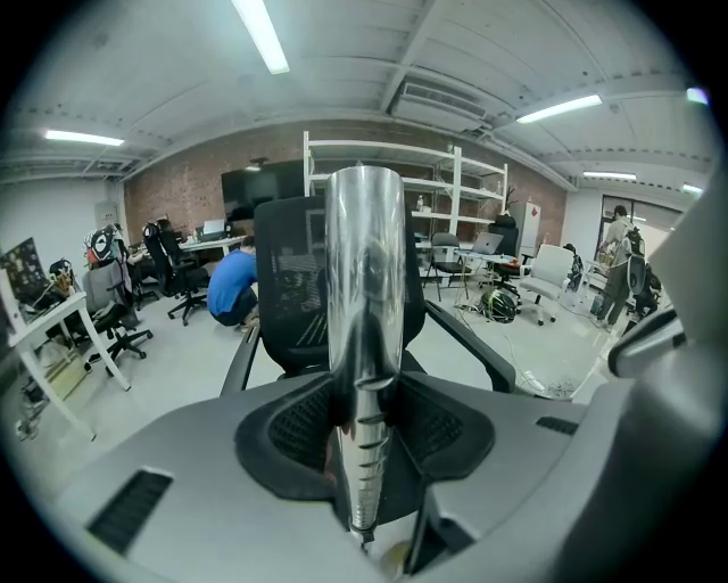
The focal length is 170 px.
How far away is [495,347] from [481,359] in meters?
1.35

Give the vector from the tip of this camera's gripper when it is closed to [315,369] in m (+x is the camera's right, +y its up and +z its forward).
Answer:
(-0.166, -0.220, 0.437)

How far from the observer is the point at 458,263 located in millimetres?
2293

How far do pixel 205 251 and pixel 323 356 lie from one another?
3396 millimetres

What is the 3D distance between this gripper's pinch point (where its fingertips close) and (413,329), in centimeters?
49.8

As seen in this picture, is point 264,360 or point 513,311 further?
point 513,311

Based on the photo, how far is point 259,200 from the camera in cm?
211.3

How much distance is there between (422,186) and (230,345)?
3145 millimetres

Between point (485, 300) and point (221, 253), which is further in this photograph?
point (221, 253)

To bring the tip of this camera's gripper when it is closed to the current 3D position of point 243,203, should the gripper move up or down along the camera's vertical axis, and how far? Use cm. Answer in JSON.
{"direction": "up", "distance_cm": 130.8}

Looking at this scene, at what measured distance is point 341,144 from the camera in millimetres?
1812

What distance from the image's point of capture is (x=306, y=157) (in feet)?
5.91

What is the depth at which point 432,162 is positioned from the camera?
2.35m

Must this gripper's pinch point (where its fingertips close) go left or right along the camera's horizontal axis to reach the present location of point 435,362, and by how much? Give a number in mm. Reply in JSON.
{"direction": "right", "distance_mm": 549}

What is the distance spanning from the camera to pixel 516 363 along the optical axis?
1.07 m

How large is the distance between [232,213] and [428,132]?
11.790ft

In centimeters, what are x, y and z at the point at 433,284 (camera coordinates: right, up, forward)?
(115.4, 8.1, 265.6)

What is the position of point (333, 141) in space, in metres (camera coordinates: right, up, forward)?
(-0.357, 1.872, 1.790)

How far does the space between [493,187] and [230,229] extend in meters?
5.07

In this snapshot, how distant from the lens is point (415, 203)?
2811mm

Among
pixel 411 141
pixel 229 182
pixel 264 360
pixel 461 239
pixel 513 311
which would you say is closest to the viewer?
pixel 264 360

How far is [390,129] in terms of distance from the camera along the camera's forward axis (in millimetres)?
2329

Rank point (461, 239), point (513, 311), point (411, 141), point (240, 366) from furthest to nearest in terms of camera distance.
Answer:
point (461, 239) → point (411, 141) → point (513, 311) → point (240, 366)

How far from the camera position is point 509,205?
2.61 metres

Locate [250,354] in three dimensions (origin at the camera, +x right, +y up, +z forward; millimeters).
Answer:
(-255, -151, 344)

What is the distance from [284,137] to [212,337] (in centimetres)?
310.8

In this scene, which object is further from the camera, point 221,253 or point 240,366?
point 221,253
